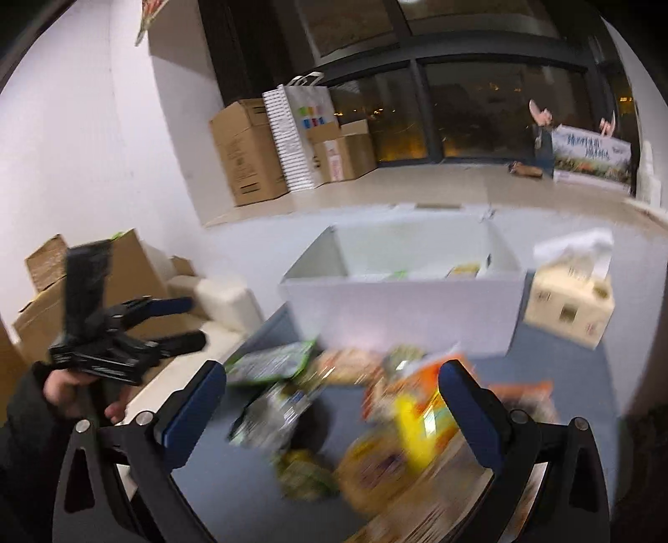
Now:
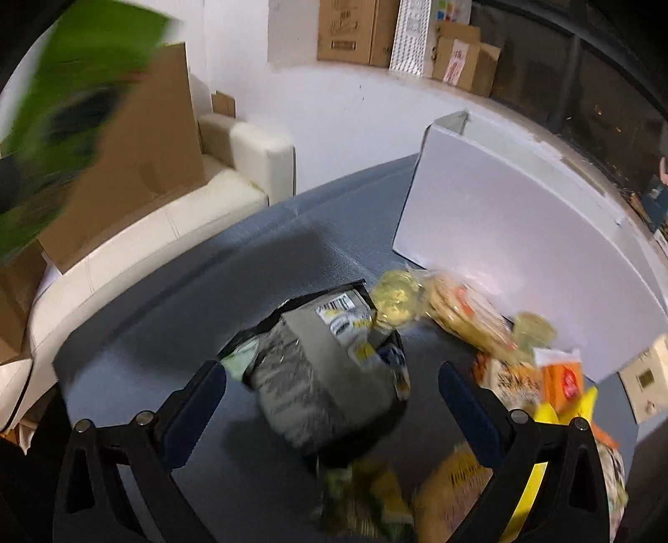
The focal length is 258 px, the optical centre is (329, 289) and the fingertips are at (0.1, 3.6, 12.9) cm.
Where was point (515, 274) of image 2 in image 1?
[390, 325]
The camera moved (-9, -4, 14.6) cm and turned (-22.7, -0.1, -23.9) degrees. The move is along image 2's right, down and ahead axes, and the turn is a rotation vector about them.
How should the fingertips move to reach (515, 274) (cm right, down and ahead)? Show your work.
Match in image 1: (390, 325)
Lens distortion: too large to triangulate
Depth ≈ 16.0 cm
Right of the camera ≈ 14.4 cm
Down from the camera ≈ -1.1 cm
Offset = (right, down, depth) - fingertips = (14.4, -1.1, 16.0) - (0.1, 3.6, 12.9) = (14.3, -4.7, 3.1) cm
If I closed now, would that point be between the fingertips? no
